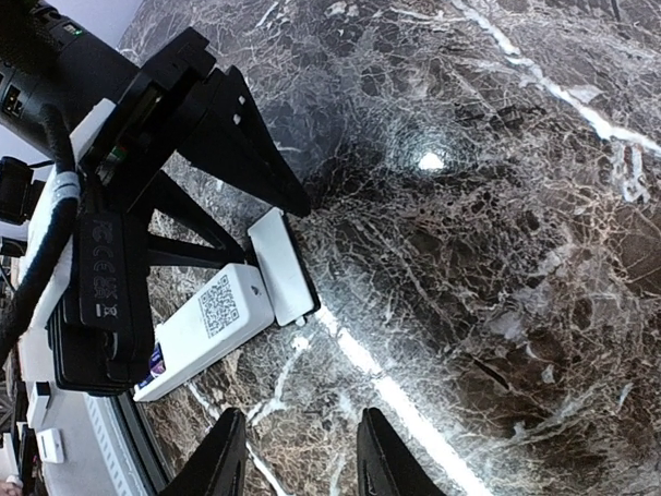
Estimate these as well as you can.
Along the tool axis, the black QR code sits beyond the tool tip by 9.4 cm.
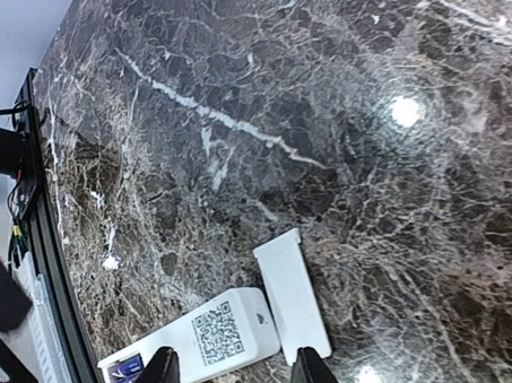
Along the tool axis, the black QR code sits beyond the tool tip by 6.3 cm.
